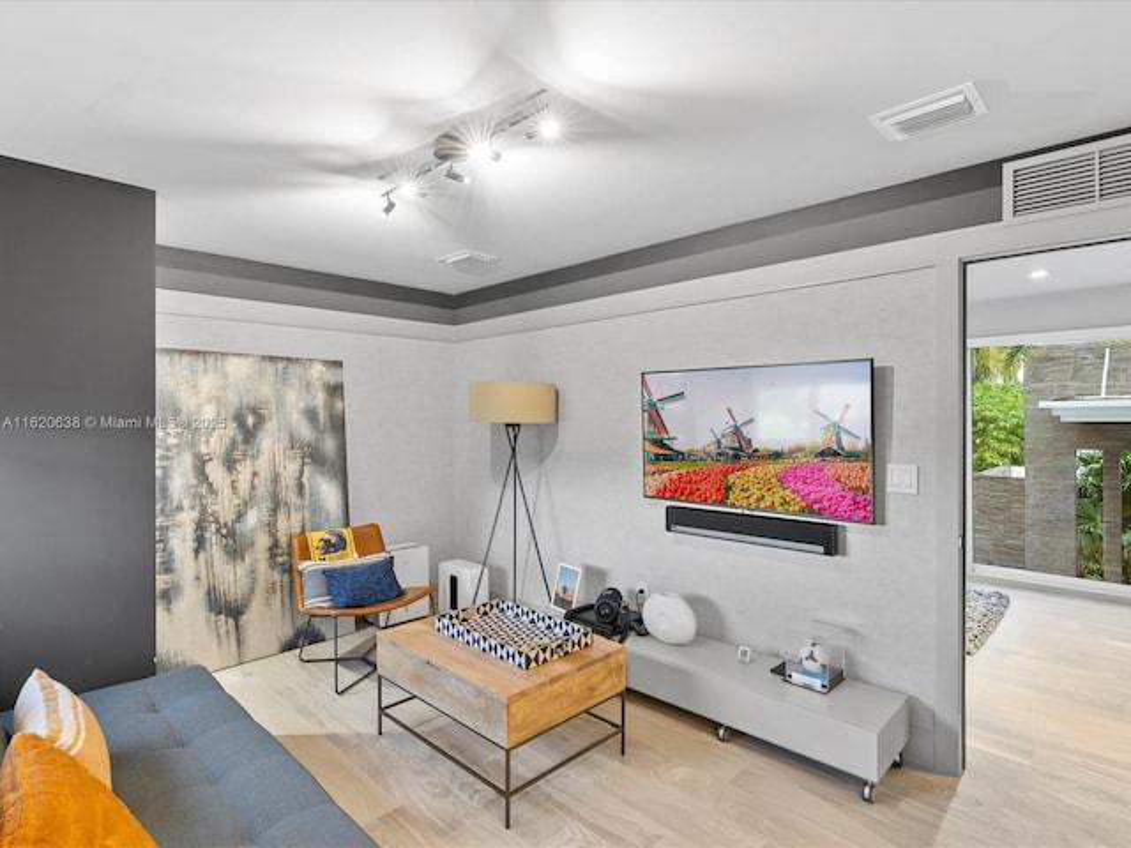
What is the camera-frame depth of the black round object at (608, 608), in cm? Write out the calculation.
Edge pixels: (608, 587), (608, 625)
True span parallel to the image plane ≈ 21.2 cm
Span in pixels = 625 - 587 = 38 px
Focal length ≈ 630 px
Distance from the camera = focal length * true span / span in pixels = 630 * 21.2 / 38 = 351.5 cm
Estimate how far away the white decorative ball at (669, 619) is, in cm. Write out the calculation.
Edge pixels: (642, 618), (696, 618)
True span parallel to the image plane ≈ 28.6 cm
Span in pixels = 696 - 642 = 54 px
Distance from the camera = focal length * true span / span in pixels = 630 * 28.6 / 54 = 333.7 cm
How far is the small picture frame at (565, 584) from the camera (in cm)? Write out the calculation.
Edge pixels: (570, 564), (563, 611)
True span parallel to the image plane ≈ 31.3 cm
Span in pixels = sqrt((570 - 563)^2 + (611 - 564)^2) = 48 px
Distance from the camera = focal length * true span / span in pixels = 630 * 31.3 / 48 = 410.8 cm
